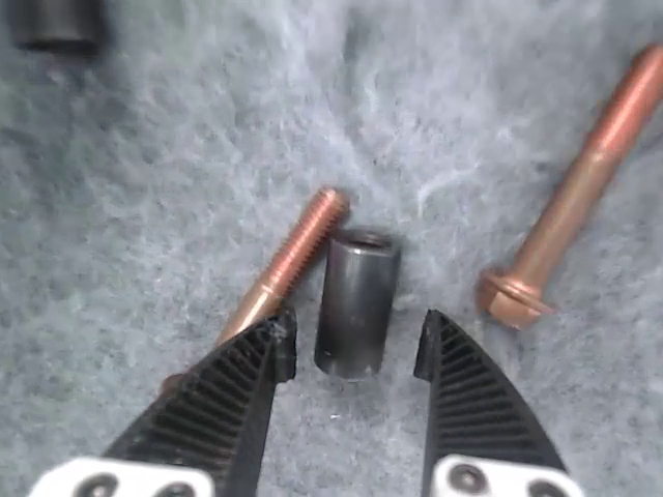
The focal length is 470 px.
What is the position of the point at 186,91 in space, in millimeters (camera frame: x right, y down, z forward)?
(-37, -38, 113)

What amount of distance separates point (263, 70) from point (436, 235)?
60 mm

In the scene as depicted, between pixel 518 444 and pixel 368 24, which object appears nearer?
pixel 518 444

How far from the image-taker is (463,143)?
0.118 meters

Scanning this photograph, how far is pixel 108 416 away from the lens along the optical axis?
13.3 cm

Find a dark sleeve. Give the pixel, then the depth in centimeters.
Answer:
[357,301], 11.3 centimeters

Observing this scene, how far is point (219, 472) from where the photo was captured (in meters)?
0.079

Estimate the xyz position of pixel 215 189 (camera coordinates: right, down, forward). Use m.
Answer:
(-0.032, -0.015, 0.118)

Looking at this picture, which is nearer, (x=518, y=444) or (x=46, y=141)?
(x=518, y=444)

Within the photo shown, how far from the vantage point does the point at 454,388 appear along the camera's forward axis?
0.096 meters

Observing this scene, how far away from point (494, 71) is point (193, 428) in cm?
10.4

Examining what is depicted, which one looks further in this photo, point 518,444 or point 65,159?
point 65,159

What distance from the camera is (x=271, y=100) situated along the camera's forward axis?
4.48 inches

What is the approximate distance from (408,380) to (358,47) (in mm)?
90

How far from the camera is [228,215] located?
0.120 m

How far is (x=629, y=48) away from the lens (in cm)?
11.3

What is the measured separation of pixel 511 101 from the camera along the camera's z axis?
116 millimetres

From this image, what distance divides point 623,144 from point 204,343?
11.8 cm
